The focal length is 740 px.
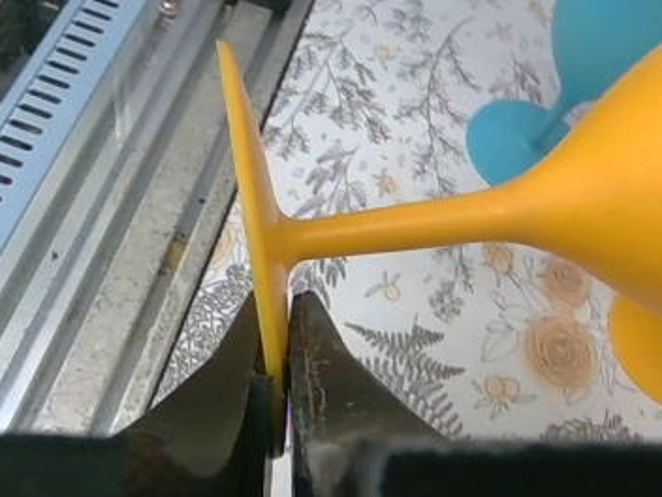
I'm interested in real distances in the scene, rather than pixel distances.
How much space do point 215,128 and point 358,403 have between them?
1.056 feet

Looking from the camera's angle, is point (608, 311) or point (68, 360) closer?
point (68, 360)

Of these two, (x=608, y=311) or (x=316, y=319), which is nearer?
(x=316, y=319)

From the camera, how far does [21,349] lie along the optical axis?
31.7cm

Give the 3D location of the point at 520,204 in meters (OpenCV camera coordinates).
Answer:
(0.034, -0.008, 0.136)

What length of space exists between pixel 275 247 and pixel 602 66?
0.256 m

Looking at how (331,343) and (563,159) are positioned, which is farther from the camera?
(563,159)

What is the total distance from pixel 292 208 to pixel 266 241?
0.863 feet

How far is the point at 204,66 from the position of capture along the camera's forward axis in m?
0.411

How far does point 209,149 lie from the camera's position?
15.23 inches

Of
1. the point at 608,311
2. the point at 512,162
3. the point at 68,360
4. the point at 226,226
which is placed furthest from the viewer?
the point at 512,162

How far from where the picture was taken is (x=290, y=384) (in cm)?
10.2

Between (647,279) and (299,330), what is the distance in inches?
2.52

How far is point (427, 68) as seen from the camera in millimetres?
449

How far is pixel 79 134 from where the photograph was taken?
1.220 feet

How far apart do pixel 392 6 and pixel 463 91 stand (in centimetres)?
7.5

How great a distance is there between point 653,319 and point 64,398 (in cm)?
29.8

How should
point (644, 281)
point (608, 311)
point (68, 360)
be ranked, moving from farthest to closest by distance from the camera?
point (608, 311), point (68, 360), point (644, 281)

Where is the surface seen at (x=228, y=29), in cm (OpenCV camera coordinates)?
(-6.1, -13.0, 42.8)

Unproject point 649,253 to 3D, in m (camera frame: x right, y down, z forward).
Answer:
(0.055, 0.001, 0.131)

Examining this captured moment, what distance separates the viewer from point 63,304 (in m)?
0.330

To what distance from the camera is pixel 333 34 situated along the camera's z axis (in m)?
0.445

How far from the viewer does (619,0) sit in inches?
11.75
